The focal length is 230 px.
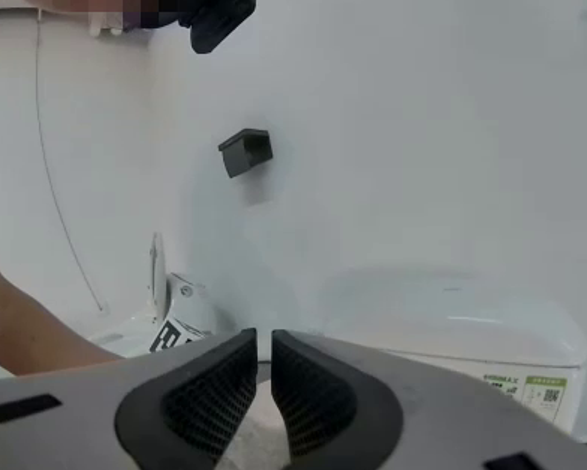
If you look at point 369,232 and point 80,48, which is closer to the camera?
point 369,232

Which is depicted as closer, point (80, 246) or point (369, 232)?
point (369, 232)

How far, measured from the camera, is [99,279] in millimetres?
1263

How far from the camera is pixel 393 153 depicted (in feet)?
1.760

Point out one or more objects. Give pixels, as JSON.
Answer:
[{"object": "tank", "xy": [469, 334]}]

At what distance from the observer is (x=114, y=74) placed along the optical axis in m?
1.267

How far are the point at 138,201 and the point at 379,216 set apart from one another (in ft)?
5.517

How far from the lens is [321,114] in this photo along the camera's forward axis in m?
0.636

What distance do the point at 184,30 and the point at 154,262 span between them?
4.809 ft

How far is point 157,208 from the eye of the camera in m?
1.586

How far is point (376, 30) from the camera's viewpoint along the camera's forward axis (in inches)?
18.28

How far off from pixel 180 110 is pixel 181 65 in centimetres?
30.6

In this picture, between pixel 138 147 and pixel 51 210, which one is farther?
pixel 138 147

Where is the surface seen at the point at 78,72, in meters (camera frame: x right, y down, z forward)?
(-1.686, -1.285, 1.051)

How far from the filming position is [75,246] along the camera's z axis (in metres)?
1.146

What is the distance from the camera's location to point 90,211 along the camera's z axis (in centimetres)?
122.4

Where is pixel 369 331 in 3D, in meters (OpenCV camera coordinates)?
(0.226, 0.285, 0.646)

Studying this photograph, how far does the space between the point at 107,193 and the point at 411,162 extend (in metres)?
1.830
